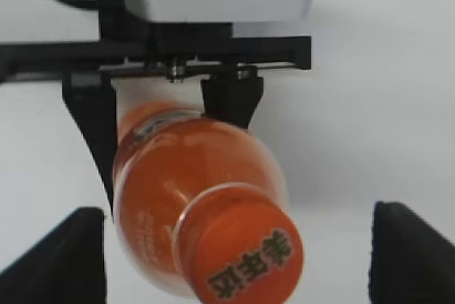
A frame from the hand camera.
**pointing line of jaws within 2 centimeters of the cap @ (242, 264)
[a] Yes [b] No**
a

